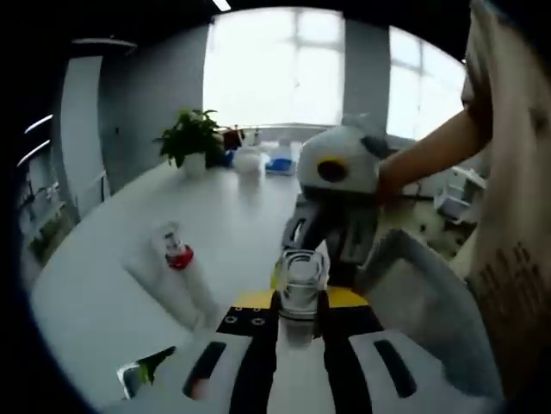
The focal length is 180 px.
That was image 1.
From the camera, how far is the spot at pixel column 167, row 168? ~103.9 cm
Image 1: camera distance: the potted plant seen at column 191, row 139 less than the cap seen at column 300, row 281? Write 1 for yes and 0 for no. 0
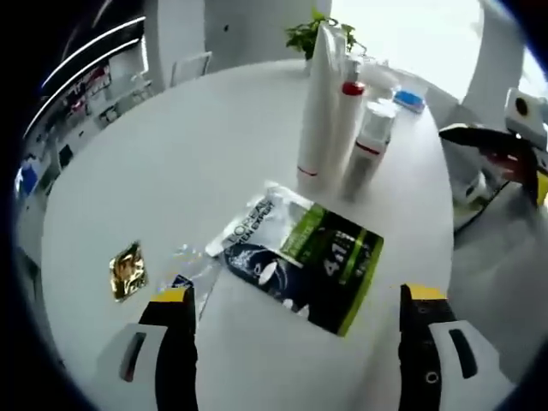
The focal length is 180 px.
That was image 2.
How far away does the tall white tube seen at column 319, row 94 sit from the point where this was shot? ~12.5 cm
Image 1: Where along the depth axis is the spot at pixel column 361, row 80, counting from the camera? ~168.0 cm
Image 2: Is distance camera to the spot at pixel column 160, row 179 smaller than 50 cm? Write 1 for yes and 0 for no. 1
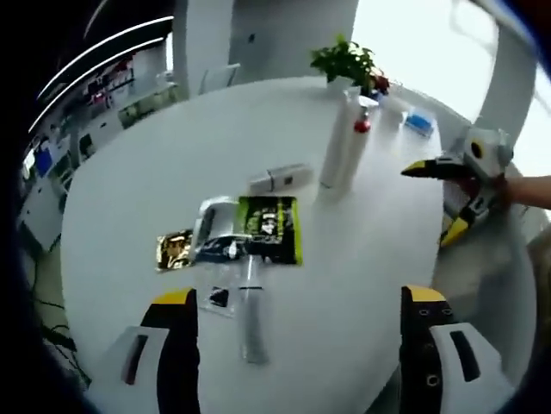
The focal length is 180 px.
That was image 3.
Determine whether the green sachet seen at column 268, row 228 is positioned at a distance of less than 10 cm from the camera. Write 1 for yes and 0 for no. 0
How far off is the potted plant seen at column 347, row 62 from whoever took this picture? ~65.7 cm
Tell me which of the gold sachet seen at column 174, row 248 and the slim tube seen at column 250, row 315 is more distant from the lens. The gold sachet
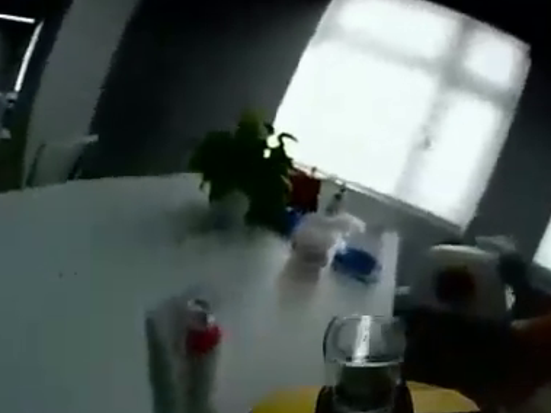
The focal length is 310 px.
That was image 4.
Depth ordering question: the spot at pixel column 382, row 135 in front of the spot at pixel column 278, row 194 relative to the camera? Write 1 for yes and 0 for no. 0
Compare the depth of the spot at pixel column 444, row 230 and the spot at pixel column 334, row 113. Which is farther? The spot at pixel column 334, row 113
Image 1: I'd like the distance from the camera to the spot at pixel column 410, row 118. ~186.8 cm
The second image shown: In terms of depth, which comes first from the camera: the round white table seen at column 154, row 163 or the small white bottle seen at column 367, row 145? The small white bottle
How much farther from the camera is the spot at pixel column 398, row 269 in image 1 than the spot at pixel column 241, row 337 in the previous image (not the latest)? 7.9 cm
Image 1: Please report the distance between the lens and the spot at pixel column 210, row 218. ~51.7 cm
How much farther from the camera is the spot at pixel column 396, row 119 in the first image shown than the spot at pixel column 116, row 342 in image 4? 151.5 cm
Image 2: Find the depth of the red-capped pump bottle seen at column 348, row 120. ~17.6 cm
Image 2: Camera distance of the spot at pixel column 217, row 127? ~32.4 cm
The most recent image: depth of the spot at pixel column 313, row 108 ~242.5 cm
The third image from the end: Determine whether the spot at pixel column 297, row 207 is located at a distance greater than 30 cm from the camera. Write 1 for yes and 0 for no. 0
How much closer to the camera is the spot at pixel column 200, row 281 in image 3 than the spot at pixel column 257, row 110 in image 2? 17.8 cm
